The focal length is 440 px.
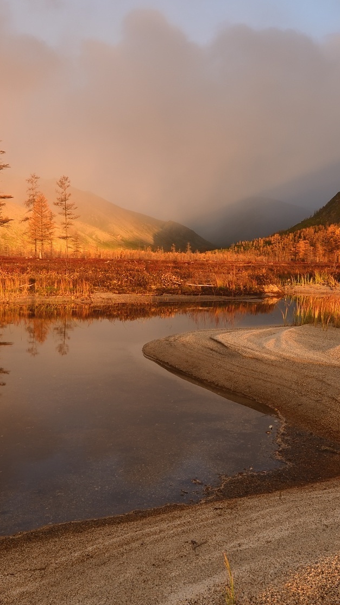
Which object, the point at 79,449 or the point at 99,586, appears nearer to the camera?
the point at 99,586

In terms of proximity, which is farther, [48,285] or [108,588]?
[48,285]

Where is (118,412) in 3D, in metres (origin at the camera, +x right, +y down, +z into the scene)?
(-1.01, 2.19, 8.65)

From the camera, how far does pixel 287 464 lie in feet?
20.5

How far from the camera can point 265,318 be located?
21797mm

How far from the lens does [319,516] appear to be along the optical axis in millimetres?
4034

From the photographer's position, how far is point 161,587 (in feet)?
9.87

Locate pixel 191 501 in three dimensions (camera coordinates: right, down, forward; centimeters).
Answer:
(27, 248, 529)

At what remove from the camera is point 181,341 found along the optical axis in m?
14.5

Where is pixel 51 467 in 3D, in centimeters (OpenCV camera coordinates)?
(-170, 238, 628)

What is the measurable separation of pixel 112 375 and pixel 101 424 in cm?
347

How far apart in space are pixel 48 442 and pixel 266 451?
356 centimetres

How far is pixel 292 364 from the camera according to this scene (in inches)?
428

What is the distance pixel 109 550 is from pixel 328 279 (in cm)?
3821

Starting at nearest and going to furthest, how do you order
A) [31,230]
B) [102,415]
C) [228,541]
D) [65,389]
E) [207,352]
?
[228,541] → [102,415] → [65,389] → [207,352] → [31,230]

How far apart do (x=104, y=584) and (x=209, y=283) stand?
34555 mm

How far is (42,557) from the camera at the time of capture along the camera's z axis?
4040 millimetres

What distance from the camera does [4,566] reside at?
394 cm

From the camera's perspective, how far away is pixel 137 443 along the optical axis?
714 cm

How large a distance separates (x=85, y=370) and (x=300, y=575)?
9585mm

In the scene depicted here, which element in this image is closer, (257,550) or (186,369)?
(257,550)

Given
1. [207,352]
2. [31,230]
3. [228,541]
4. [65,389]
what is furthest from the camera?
[31,230]

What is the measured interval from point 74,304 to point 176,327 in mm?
10162
